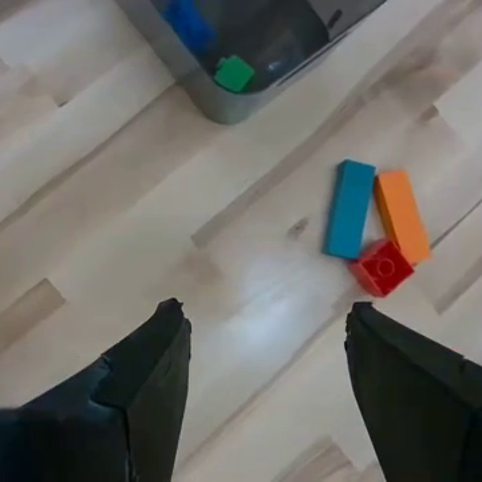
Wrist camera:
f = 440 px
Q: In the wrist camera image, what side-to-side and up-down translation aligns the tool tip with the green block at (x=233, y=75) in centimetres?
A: The in-plane displacement between the gripper axis and the green block at (x=233, y=75) amounts to 0.9 cm left and 6.3 cm up.
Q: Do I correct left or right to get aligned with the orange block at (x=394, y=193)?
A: Relative to my fingers, the orange block at (x=394, y=193) is on my right.
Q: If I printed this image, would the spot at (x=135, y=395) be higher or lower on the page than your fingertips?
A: In the image, the spot at (x=135, y=395) appears lower than the fingertips.
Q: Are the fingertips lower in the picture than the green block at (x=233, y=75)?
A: Yes.
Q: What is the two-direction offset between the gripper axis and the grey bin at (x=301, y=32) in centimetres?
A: To line the gripper up with the grey bin at (x=301, y=32), it should move 4.5 cm right and 9.7 cm up.
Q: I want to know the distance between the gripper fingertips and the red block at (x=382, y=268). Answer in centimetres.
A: The Euclidean distance from the gripper fingertips to the red block at (x=382, y=268) is 23.8 cm.
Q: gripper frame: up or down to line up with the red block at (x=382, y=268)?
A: In the end effector's frame, pointing straight at the red block at (x=382, y=268) requires the gripper to move down.
